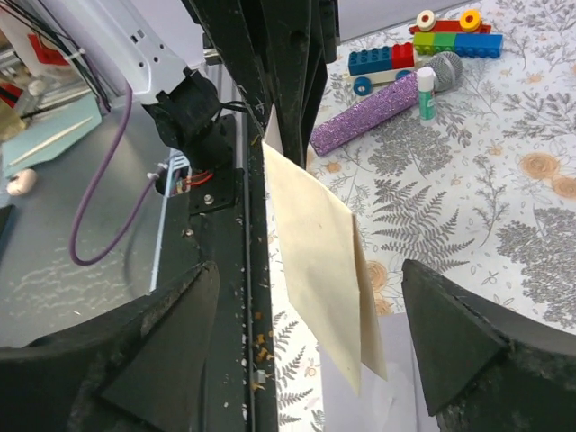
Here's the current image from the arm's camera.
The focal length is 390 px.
The 3D distance between point [101, 156] and point [123, 171] comes to 8.5 cm.
Measured from the camera, point [22, 241] is 65.3 cm away.
Point [40, 404] sits 5.6 cm from the camera.
